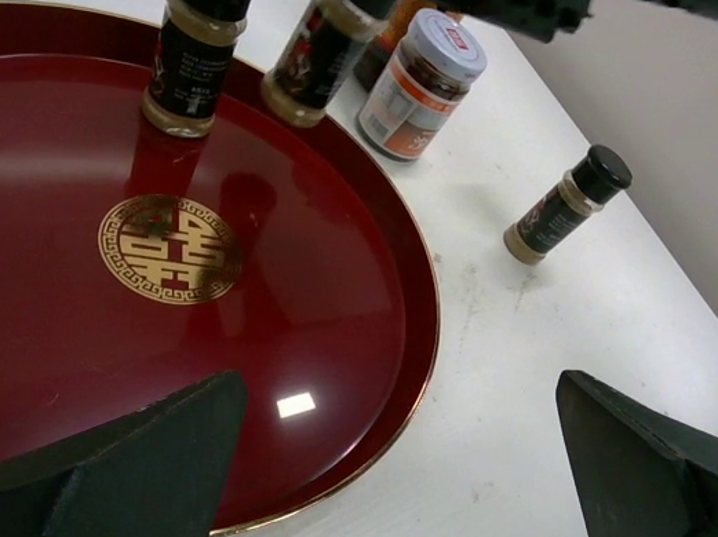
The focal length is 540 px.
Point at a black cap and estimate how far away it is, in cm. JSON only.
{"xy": [601, 174], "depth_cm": 38.5}
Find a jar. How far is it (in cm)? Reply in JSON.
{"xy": [440, 59], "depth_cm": 36.1}
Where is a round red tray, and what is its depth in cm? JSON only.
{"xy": [155, 260], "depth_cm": 26.9}
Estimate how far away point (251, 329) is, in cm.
27.9
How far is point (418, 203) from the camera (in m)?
0.418
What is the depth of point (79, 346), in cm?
23.0
